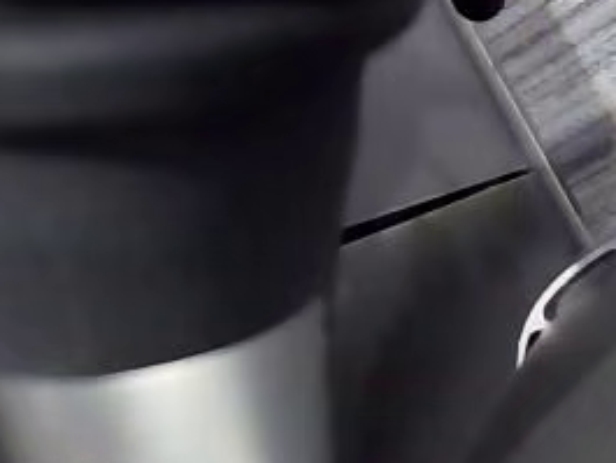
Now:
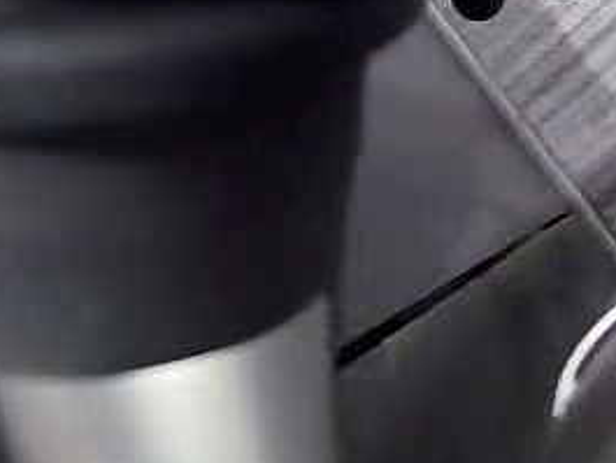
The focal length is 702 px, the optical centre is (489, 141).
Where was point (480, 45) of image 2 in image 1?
out of view
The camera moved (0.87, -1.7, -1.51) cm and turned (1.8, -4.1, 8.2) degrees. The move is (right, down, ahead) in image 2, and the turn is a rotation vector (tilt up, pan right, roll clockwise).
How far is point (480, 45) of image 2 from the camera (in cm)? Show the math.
In image 1: out of view, so can't triangulate
Estimated depth ≈ 66.7 cm
